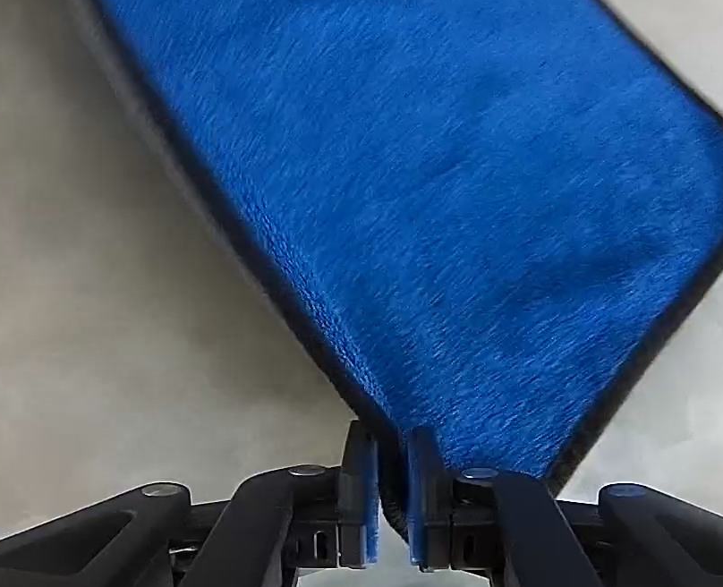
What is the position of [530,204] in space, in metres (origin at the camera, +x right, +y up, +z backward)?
(0.052, 0.028, -0.201)

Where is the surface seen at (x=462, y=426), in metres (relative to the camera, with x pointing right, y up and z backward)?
(0.024, -0.032, -0.159)

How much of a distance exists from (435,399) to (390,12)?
0.14 metres

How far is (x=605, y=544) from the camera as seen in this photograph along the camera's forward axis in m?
0.08

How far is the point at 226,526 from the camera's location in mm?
79

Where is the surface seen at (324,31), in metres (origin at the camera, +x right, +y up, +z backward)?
(-0.013, 0.085, -0.205)

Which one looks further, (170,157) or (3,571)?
(170,157)

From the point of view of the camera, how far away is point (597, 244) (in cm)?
20.3

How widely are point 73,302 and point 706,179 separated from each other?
0.24m

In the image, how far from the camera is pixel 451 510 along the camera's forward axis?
3.77 inches

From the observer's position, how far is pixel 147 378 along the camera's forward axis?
0.510 ft

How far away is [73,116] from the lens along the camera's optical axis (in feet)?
0.60

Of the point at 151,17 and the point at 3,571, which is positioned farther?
the point at 151,17

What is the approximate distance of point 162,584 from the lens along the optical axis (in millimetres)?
73

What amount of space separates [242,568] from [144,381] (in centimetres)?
9.5

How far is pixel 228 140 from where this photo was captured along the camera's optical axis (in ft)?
0.59

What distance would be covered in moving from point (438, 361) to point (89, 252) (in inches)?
3.76

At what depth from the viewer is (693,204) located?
23.6 cm

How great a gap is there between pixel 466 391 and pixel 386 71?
0.11m

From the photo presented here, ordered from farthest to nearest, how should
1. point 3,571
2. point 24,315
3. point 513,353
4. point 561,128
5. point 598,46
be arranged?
point 598,46
point 561,128
point 513,353
point 24,315
point 3,571

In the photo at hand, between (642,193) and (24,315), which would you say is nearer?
(24,315)

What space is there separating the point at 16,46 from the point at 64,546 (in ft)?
0.58

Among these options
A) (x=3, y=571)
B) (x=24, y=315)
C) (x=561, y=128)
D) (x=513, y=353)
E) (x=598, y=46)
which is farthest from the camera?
(x=598, y=46)
